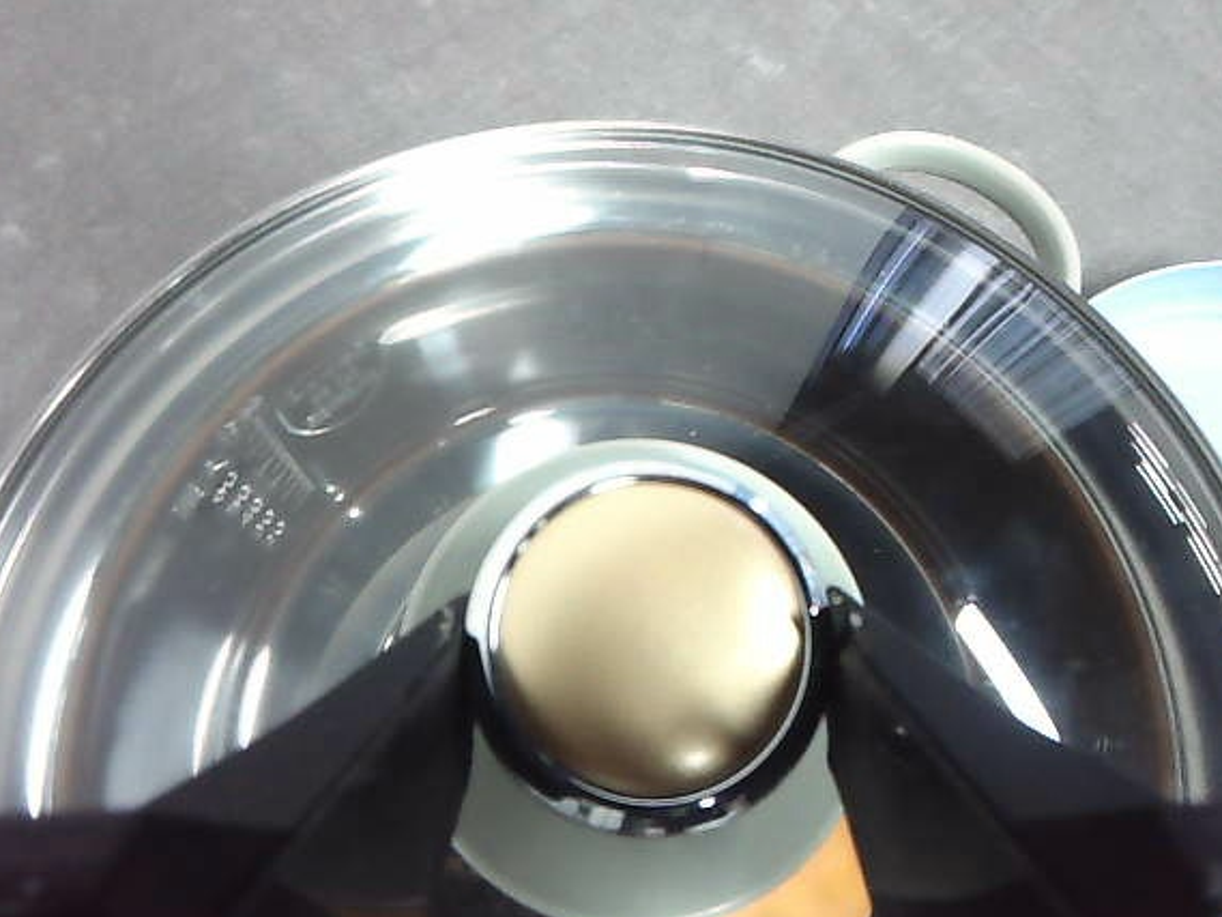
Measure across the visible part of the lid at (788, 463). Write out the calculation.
Physical size ~ 23.7 cm
Endpoints: (8, 472), (1210, 459)
Size in the image = sqrt((1210 - 8)**2 + (472 - 459)**2) = 1202 px
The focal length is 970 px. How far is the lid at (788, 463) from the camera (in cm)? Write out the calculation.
Distance from the camera = focal length * physical size / size in the image = 970 * 23.7 / 1202 = 19.1 cm
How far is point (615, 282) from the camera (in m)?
0.23
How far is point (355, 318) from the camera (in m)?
0.21
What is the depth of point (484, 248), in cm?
21.9
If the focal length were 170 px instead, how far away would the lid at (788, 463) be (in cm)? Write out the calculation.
Distance from the camera = focal length * physical size / size in the image = 170 * 23.7 / 1202 = 3.4 cm
